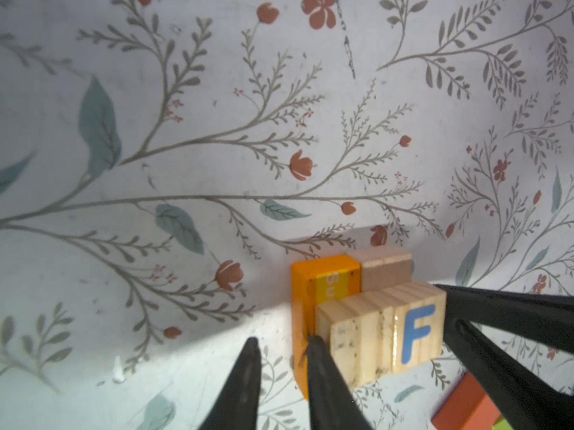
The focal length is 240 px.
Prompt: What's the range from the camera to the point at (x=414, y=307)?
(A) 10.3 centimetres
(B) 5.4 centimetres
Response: (A) 10.3 centimetres

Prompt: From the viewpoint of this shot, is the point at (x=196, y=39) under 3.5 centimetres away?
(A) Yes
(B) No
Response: (B) No

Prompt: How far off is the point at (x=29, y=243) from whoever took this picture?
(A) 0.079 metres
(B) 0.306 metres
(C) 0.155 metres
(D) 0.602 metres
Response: (A) 0.079 metres

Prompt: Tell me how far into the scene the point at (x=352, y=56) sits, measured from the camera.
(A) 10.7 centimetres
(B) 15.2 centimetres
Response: (A) 10.7 centimetres

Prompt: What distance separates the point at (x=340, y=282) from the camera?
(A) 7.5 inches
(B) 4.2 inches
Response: (B) 4.2 inches

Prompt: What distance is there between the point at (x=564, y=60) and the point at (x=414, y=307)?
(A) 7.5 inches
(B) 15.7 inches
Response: (A) 7.5 inches

